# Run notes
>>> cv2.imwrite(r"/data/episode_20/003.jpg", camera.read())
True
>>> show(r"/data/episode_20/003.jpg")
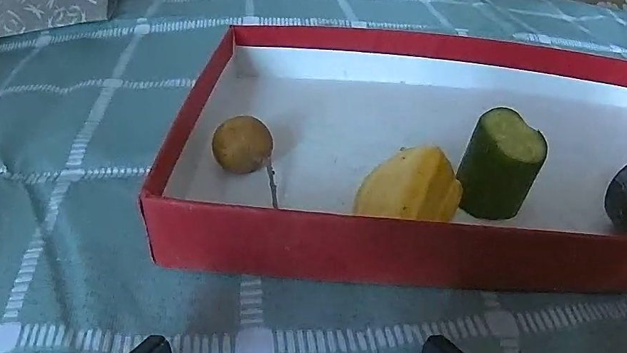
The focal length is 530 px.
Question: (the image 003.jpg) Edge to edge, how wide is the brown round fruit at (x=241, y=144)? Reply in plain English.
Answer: Looks like 2.8 cm.

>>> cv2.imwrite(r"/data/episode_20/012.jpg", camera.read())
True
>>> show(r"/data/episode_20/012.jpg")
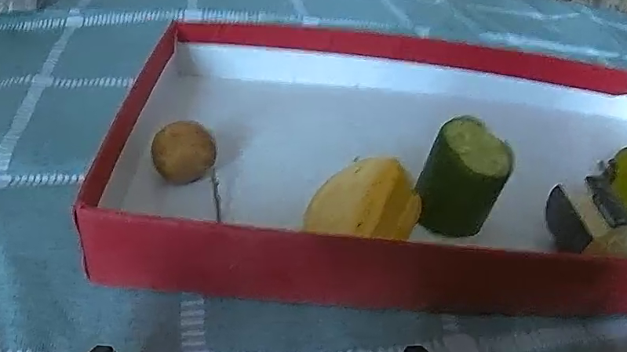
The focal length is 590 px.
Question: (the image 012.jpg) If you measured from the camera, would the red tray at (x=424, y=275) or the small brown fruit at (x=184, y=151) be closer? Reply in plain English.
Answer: The red tray sits closer.

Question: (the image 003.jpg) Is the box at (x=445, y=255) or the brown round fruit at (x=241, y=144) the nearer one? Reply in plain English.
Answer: Closer: the box

